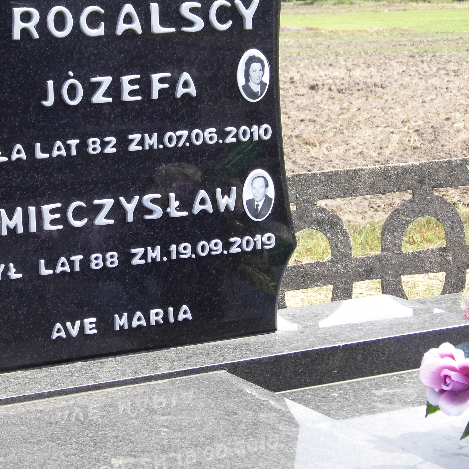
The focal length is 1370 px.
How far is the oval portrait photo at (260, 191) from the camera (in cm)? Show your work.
Edges: (258, 168), (258, 221)
Actual span ≈ 10.8 cm
Apparent span = 221 - 168 = 53 px
Depth = focal length × actual span / apparent span = 1370 × 10.8 / 53 = 279.2 cm
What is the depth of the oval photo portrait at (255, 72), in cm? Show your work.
Edges: (252, 49), (252, 101)
Actual span ≈ 10.8 cm
Apparent span = 101 - 49 = 52 px
Depth = focal length × actual span / apparent span = 1370 × 10.8 / 52 = 284.5 cm
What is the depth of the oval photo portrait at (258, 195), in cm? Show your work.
Edges: (259, 168), (257, 220)
Actual span ≈ 10.7 cm
Apparent span = √((259 - 257)² + (220 - 168)²) = 52 px
Depth = focal length × actual span / apparent span = 1370 × 10.7 / 52 = 281.9 cm
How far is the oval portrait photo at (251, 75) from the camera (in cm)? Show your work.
Edges: (253, 49), (253, 101)
Actual span ≈ 10.8 cm
Apparent span = 101 - 49 = 52 px
Depth = focal length × actual span / apparent span = 1370 × 10.8 / 52 = 284.5 cm
